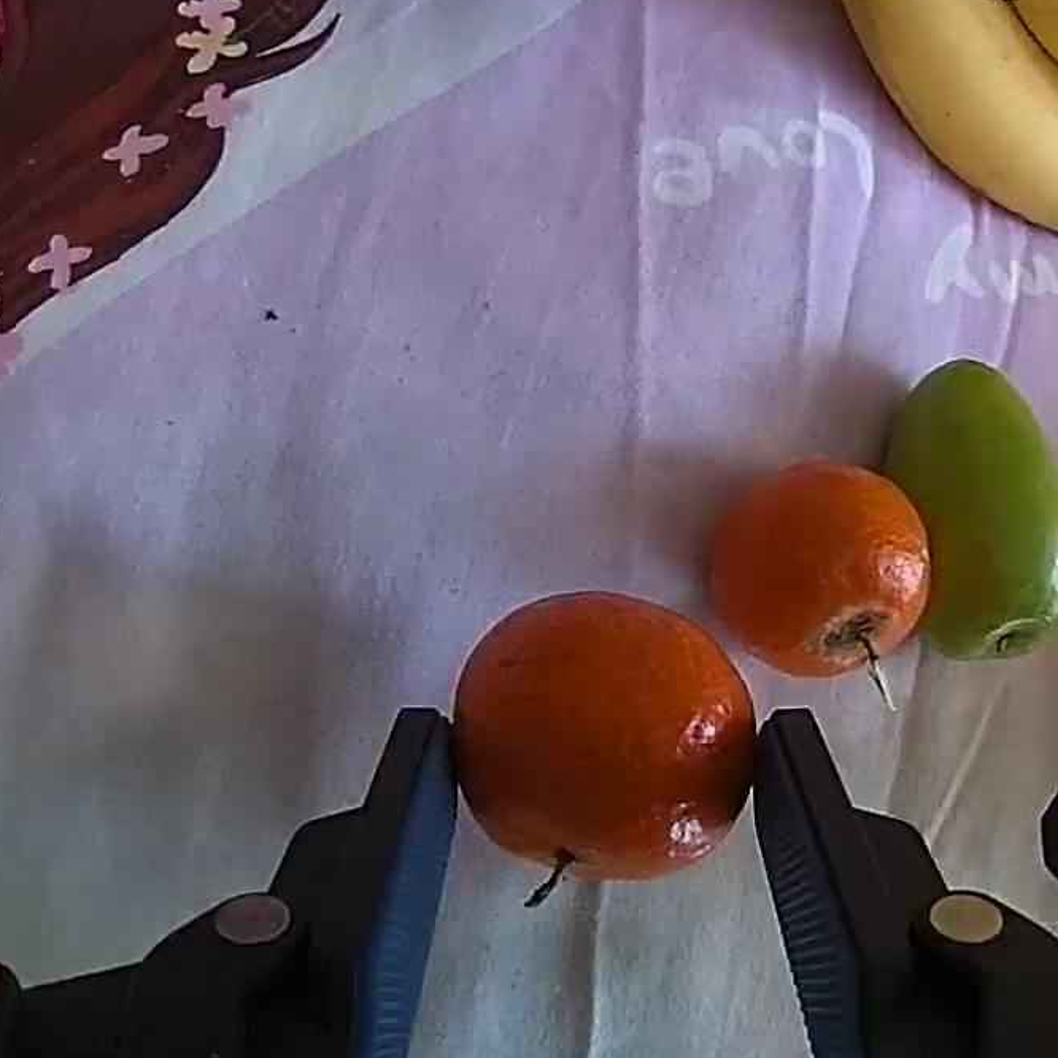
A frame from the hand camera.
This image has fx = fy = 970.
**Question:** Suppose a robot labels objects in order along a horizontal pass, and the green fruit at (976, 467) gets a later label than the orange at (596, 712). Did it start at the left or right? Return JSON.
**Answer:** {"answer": "left"}

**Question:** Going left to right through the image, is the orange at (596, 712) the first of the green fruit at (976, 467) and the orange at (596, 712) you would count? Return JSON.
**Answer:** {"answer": "yes"}

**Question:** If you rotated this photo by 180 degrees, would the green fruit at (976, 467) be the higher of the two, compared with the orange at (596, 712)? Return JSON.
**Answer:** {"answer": "no"}

